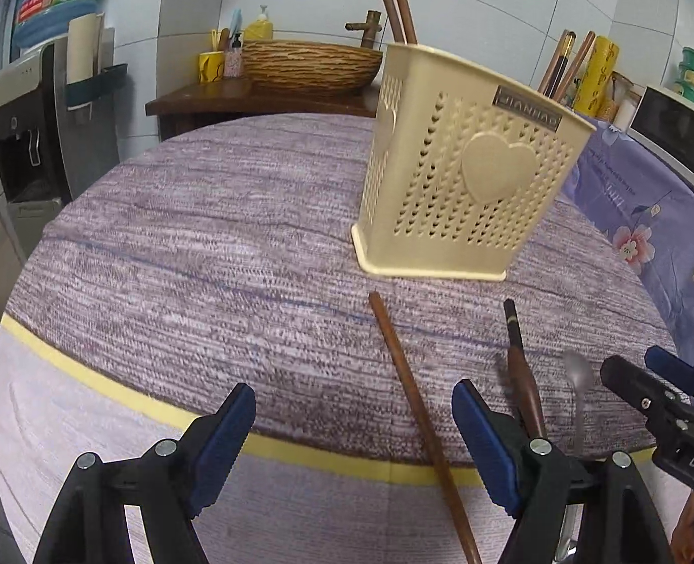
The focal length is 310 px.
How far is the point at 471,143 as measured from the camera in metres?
0.152

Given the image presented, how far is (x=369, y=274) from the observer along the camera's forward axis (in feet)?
0.729

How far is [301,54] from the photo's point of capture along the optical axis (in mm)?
557

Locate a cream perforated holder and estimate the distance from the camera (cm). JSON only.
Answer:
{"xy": [463, 186], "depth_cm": 17.6}

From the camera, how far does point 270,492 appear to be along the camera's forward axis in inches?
4.39

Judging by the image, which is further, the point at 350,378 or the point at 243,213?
the point at 243,213

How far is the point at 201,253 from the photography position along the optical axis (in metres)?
0.209

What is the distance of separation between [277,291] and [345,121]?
427 millimetres

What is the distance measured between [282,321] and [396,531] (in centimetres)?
13.1

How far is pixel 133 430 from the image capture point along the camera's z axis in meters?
0.115

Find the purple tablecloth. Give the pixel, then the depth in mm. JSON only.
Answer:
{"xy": [201, 266], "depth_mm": 200}

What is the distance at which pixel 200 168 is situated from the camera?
0.305 m

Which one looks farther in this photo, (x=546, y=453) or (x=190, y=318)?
(x=190, y=318)

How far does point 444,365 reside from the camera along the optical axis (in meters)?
0.177

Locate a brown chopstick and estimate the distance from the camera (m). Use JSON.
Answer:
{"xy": [418, 418], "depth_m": 0.147}

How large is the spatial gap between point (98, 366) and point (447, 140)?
0.236 meters

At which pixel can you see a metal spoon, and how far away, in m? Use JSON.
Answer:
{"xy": [578, 373], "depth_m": 0.187}

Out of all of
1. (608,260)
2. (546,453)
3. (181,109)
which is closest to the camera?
(546,453)

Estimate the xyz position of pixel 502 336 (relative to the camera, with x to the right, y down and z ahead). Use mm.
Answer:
(113, 38, 202)

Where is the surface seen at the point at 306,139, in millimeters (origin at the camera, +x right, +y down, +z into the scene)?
(-57, -202, 404)

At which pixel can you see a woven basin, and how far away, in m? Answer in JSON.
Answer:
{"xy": [307, 65], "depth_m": 0.581}

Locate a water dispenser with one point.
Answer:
(25, 131)

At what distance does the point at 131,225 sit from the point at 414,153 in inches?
9.17
